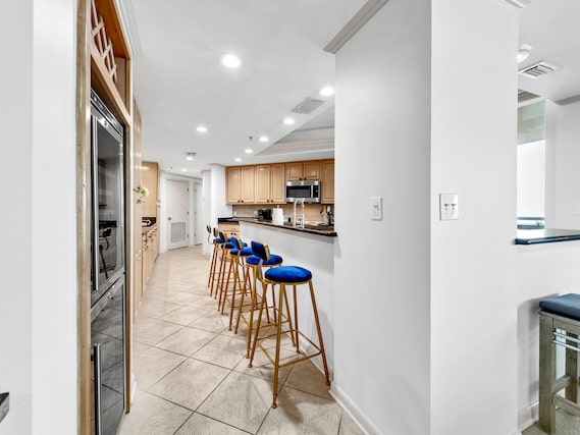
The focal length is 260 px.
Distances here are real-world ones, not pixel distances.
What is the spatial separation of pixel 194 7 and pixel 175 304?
3.14 m

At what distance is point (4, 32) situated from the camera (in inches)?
17.9

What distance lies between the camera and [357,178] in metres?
1.52

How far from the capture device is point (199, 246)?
893 cm

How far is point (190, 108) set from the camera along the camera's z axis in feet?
9.47

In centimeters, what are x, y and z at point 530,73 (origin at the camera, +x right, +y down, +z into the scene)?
(196, -118, 221)

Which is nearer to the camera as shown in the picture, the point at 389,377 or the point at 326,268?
the point at 389,377

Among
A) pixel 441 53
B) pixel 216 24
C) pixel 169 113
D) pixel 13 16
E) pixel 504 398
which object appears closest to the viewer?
pixel 13 16

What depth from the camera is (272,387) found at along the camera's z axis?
177cm

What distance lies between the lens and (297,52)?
1.89 meters

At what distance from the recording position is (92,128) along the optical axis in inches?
36.9

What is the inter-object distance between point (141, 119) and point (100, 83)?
2.39 meters

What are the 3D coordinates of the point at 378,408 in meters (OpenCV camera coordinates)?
(0.45, 0.97, 1.34)

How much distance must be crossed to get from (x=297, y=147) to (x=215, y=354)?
12.9 ft

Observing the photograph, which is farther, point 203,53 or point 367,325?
point 203,53

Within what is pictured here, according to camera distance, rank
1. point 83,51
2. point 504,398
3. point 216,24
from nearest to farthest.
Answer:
1. point 83,51
2. point 504,398
3. point 216,24

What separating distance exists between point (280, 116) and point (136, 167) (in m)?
1.76

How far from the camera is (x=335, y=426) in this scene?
1468 millimetres

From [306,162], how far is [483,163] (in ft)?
15.2

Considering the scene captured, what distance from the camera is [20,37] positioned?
0.47 meters

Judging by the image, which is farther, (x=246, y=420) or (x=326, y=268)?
(x=326, y=268)

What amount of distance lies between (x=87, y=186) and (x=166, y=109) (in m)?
2.55

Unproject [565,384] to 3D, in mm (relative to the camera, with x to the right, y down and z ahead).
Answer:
(1564, 954, 1554)
